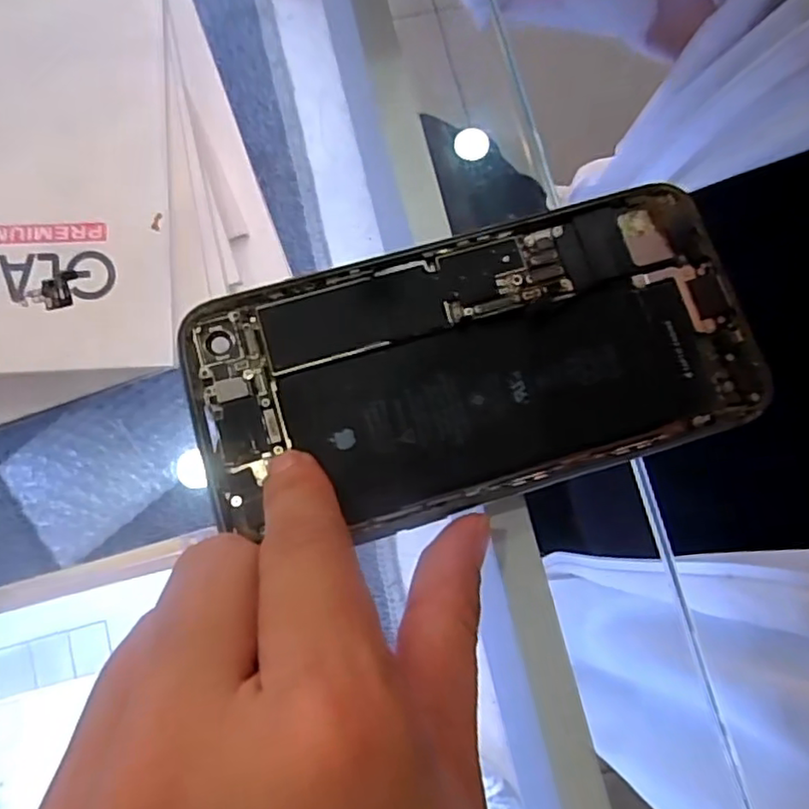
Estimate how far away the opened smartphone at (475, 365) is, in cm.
15.9
